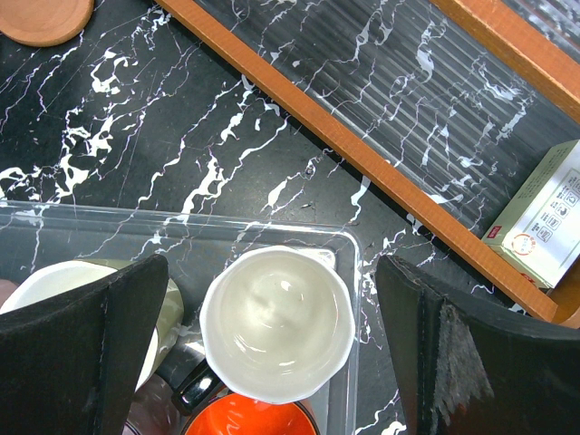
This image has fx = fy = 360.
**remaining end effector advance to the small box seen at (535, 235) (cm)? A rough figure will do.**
8

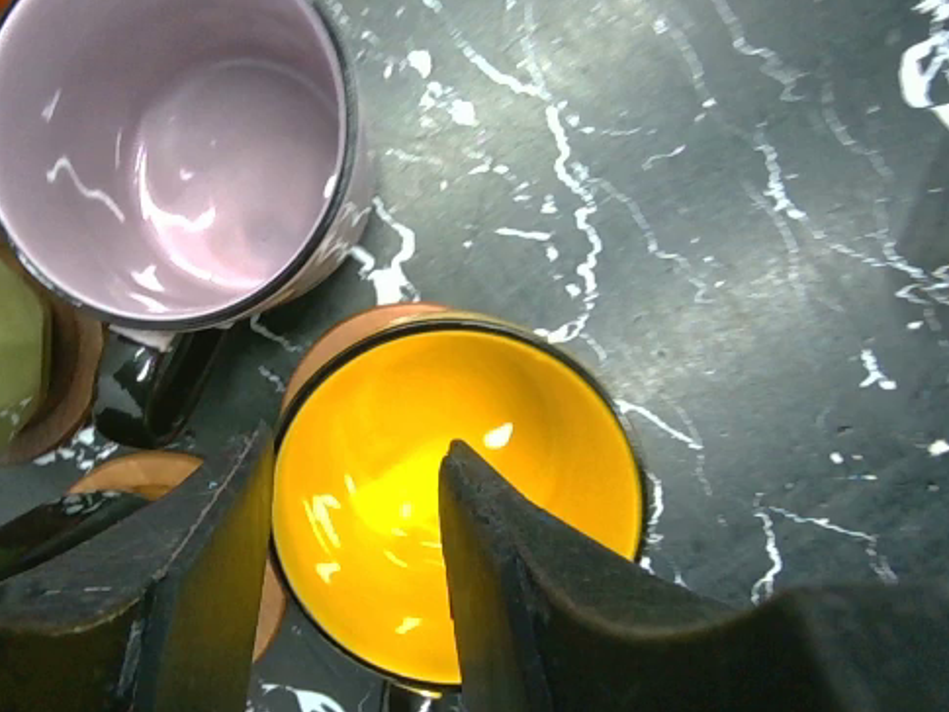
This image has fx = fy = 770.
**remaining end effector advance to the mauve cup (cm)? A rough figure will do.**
13

